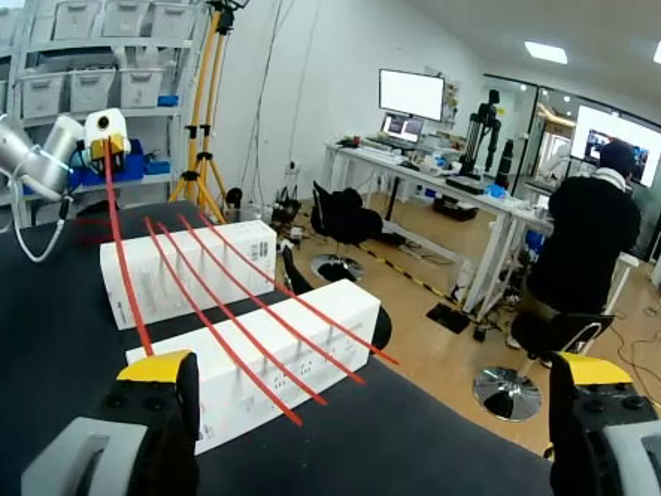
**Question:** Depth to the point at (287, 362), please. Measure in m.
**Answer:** Roughly 0.29 m

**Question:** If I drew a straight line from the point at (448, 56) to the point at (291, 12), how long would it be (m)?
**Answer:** Roughly 2.95 m

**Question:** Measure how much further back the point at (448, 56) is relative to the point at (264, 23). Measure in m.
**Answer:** Roughly 1.84 m

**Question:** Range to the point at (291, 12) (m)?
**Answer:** Roughly 2.25 m

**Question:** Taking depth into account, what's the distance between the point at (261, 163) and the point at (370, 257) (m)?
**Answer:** Roughly 1.34 m

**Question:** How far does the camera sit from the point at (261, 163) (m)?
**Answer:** Roughly 2.82 m

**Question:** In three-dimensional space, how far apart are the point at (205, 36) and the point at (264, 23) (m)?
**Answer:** Roughly 0.88 m

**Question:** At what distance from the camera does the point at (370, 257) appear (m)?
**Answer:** Roughly 2.42 m

